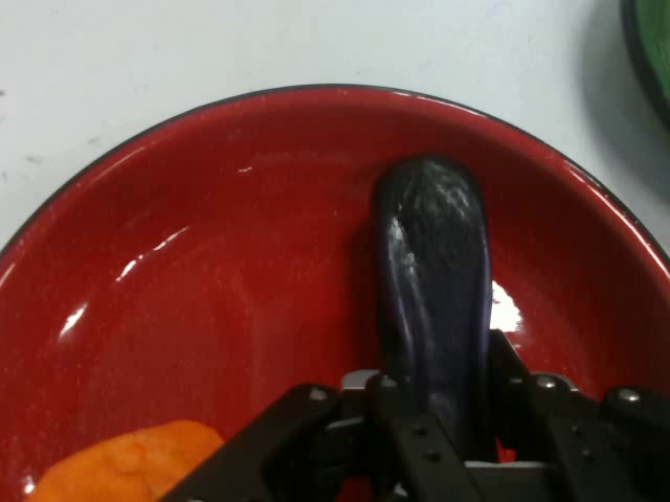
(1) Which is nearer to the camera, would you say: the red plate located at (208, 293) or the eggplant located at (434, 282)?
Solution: The eggplant.
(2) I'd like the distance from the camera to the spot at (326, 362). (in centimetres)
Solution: About 22.8 cm.
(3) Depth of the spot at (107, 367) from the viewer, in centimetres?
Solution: About 23.1 cm.
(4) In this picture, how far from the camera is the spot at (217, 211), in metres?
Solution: About 0.247 m.
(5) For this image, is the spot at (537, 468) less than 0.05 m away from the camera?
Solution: No.
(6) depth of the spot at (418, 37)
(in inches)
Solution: About 11.3 in.
